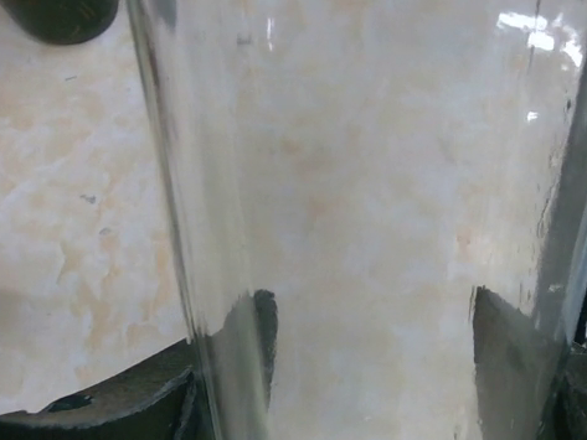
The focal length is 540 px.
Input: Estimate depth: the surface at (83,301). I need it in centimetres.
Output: Around 35.4 cm
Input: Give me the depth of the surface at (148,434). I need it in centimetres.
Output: Around 6.4 cm
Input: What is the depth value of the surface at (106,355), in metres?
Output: Around 0.343 m
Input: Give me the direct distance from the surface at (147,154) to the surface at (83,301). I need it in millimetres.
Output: Around 104 mm
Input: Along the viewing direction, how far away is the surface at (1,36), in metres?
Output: Around 0.412 m
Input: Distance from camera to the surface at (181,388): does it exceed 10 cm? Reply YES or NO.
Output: NO
